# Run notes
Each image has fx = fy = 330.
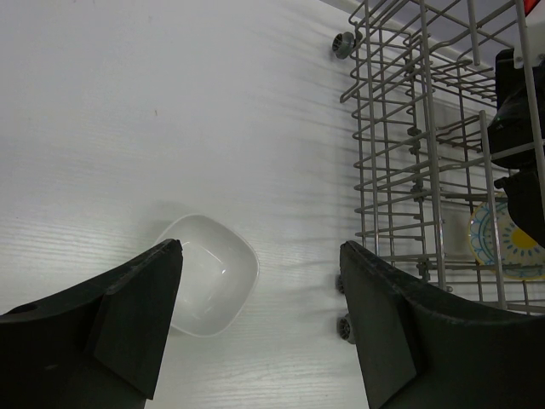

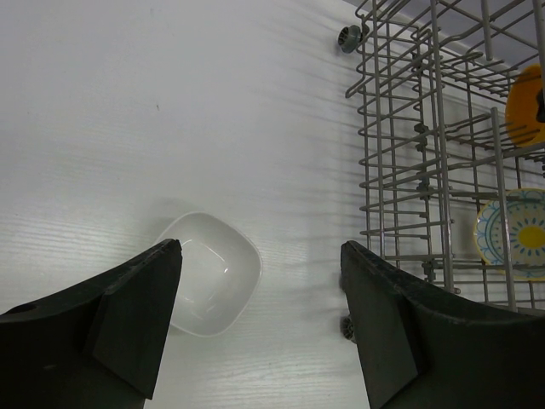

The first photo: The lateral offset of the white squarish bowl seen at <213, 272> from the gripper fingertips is 5.9 cm left.
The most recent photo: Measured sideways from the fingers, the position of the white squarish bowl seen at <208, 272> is 6.2 cm left.
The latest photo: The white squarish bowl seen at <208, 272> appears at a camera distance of 34.3 cm.
